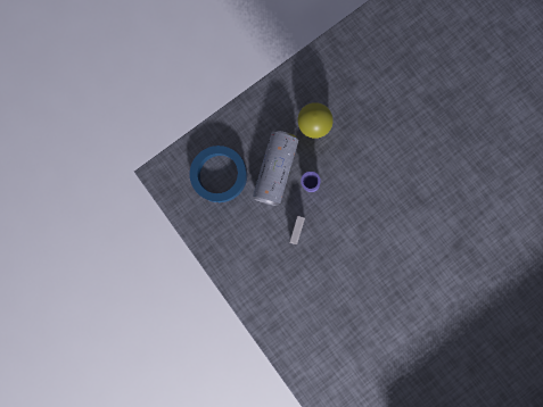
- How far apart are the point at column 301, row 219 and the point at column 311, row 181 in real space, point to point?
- 81 millimeters
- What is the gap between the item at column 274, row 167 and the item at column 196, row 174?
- 24 millimeters
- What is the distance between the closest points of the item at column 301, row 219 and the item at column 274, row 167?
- 39 millimeters
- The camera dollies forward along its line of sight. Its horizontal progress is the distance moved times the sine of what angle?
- 7 deg
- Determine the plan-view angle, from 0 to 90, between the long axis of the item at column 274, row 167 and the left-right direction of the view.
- 74 deg
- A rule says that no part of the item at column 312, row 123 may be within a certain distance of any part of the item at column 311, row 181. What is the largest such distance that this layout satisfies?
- 66 millimeters
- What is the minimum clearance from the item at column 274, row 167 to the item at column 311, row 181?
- 27 millimeters
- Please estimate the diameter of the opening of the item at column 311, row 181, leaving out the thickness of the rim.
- 28 millimeters
